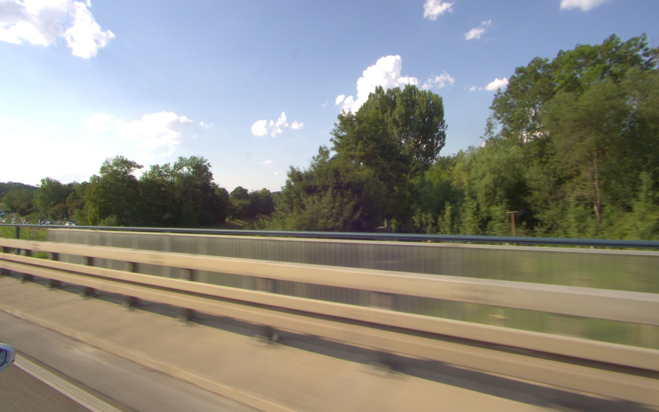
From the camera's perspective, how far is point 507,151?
40.6 metres

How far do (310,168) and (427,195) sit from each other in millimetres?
19109

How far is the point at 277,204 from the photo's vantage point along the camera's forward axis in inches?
1122

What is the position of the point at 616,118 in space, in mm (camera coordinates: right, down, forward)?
(27601, -8039, 34169)

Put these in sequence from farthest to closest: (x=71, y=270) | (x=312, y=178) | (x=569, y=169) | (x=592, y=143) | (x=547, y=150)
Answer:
(x=569, y=169), (x=547, y=150), (x=592, y=143), (x=312, y=178), (x=71, y=270)

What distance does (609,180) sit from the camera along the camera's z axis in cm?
3441

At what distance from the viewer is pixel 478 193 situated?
4120 cm

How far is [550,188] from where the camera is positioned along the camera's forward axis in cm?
3557

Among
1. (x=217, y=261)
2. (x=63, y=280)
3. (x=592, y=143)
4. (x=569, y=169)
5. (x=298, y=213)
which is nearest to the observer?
(x=217, y=261)

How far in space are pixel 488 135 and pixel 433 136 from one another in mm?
21781

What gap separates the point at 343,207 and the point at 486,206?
2257cm

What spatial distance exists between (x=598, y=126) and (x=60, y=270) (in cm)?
4457

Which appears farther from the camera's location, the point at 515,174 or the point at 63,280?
the point at 515,174

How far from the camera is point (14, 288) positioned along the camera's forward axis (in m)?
5.97

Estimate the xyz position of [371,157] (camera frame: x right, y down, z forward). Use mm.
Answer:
(4879, -5532, 41571)

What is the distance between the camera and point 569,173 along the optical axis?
132 feet

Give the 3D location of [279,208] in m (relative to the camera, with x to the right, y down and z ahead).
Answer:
(-4.02, 0.20, 28.48)

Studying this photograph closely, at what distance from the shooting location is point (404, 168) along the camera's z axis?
43757 mm

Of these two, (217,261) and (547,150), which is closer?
(217,261)

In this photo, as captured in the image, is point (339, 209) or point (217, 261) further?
point (339, 209)

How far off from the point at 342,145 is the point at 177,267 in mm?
36339

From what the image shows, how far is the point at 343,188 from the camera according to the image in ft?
87.1

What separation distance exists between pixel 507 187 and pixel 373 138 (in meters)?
16.3
